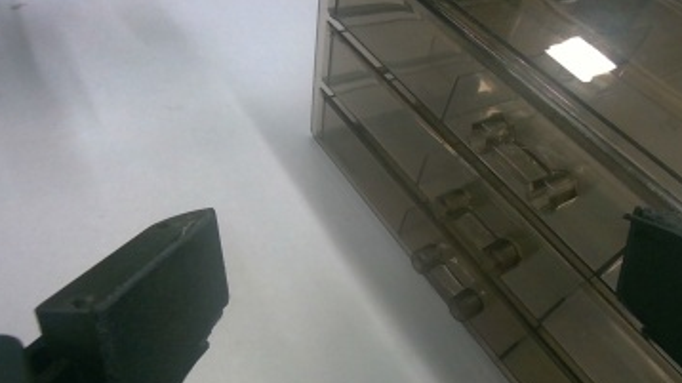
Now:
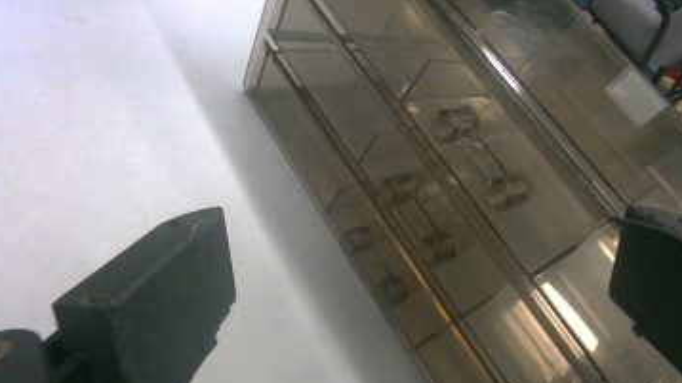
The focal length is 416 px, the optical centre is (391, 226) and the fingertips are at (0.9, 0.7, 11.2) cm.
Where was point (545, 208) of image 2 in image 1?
[603, 201]
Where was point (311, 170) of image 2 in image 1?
[378, 198]
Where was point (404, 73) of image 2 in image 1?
[439, 92]
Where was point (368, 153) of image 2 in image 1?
[423, 174]
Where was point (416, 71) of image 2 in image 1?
[450, 87]
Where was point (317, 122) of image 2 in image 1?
[375, 153]
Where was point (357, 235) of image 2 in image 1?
[423, 253]
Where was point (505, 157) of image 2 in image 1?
[548, 157]
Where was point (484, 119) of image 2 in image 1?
[521, 123]
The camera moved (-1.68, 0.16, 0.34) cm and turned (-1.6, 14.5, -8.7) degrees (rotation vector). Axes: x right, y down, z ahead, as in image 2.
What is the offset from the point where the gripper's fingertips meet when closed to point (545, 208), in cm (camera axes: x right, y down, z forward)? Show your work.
Same point in image 1: (603, 201)
Lens distortion: small
With the camera's turn undone = (603, 201) rotated by (1.6, -14.5, 8.7) degrees = (486, 214)
Parallax in x = 486 - 545 = -59 px
Pixels from centre = 486 - 391 = 95 px
Depth = (focal length · move right - pixels from centre · move ahead) / parallax = (416 · (-1.68) - 95 · 0.34) / (-59) = (-698.88 - 32.3) / (-59) = -731.18 / (-59) = 12.4 cm
Right of the camera = (x - centre x) · depth / focal length = (545 - 391) · 12.4 / 416 = 4.6 cm
Down from the camera = (y - centre y) · depth / focal length = (208 - 226) · 12.4 / 416 = -0.5 cm
Offset = (right, down, depth) - fingertips = (4.6, -0.5, 12.4) - (0.9, 0.7, 11.2) = (3.7, -1.2, 1.2) cm
Between the fingers? maybe
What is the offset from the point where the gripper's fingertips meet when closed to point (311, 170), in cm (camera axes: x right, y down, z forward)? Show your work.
Same point in image 1: (378, 198)
Lens distortion: small
With the camera's turn undone = (378, 198) rotated by (1.6, -14.5, 8.7) degrees = (275, 175)
Parallax in x = 275 - 311 = -36 px
Pixels from centre = 275 - 391 = -116 px
Depth = (focal length · move right - pixels from centre · move ahead) / parallax = (416 · (-1.68) - (-116) · 0.34) / (-36) = (-698.88 - (-39.44)) / (-36) = -659.44 / (-36) = 18.3 cm
Right of the camera = (x - centre x) · depth / focal length = (311 - 391) · 18.3 / 416 = -3.5 cm
Down from the camera = (y - centre y) · depth / focal length = (170 - 226) · 18.3 / 416 = -2.5 cm
Offset = (right, down, depth) - fingertips = (-3.5, -2.5, 18.3) - (0.9, 0.7, 11.2) = (-4.4, -3.2, 7.1) cm
Between the fingers? no
